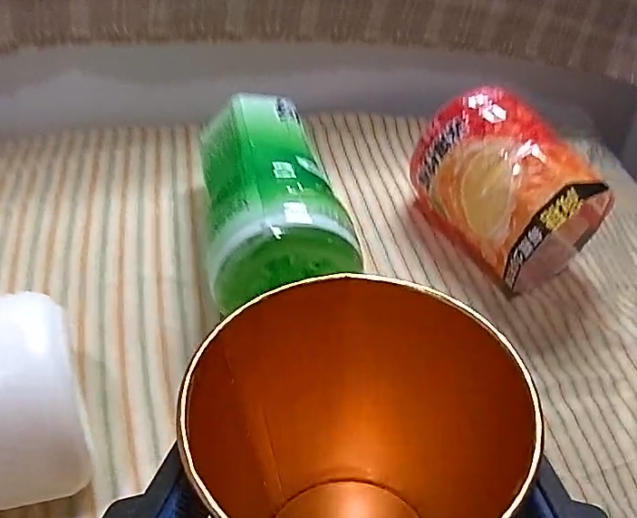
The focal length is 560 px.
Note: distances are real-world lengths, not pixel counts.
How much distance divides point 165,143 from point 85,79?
0.225 feet

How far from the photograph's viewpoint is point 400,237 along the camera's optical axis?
320 millimetres

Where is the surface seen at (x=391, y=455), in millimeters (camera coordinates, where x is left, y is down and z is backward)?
(-21, 56, -152)

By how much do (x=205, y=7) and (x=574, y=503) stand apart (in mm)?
321

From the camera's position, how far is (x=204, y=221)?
0.973 ft

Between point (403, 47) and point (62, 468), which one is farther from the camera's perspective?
point (403, 47)

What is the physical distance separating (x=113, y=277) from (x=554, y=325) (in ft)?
0.769

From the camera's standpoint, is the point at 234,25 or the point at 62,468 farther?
the point at 234,25

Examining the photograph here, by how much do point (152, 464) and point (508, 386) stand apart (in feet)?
0.471

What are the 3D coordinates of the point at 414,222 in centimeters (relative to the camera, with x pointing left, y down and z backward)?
(-5.7, -2.2, -33.2)

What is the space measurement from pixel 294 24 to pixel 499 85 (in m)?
0.190

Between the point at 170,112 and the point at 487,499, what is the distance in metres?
0.321

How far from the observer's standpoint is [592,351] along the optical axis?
0.280m

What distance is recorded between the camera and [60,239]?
268mm

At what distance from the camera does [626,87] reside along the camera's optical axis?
483mm

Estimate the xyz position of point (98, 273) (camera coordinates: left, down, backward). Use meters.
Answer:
(0.107, 0.005, -0.257)

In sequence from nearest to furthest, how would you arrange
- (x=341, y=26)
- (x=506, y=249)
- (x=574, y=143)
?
(x=506, y=249), (x=341, y=26), (x=574, y=143)

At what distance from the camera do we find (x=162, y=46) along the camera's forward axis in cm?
32.5

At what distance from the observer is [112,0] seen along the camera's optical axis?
287 mm

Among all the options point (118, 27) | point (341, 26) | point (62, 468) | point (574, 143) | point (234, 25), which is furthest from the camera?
point (574, 143)

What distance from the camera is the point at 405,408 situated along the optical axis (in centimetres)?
14.1

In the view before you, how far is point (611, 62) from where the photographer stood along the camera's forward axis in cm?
43.4

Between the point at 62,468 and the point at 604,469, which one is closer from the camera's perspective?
the point at 62,468
